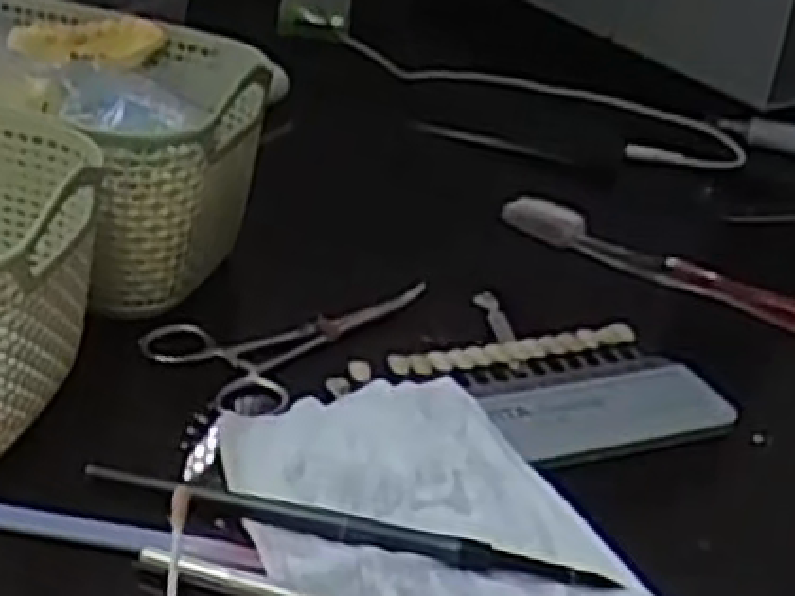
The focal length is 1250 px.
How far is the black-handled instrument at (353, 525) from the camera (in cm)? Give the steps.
Opposite edges: (84, 471), (620, 586)
Physical size ≈ 17.2 cm
Apparent size = √((620 - 84)² + (586 - 471)²) = 548 px
Depth = focal length × physical size / apparent size = 1250 × 17.2 / 548 = 39.2 cm
